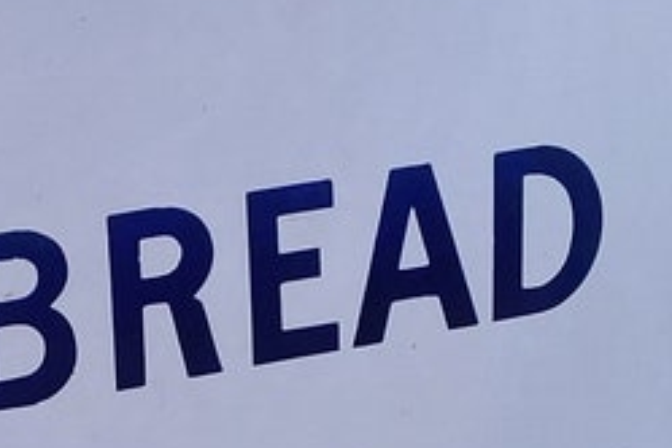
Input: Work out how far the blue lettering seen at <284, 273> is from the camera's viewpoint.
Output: Around 94.2 centimeters.
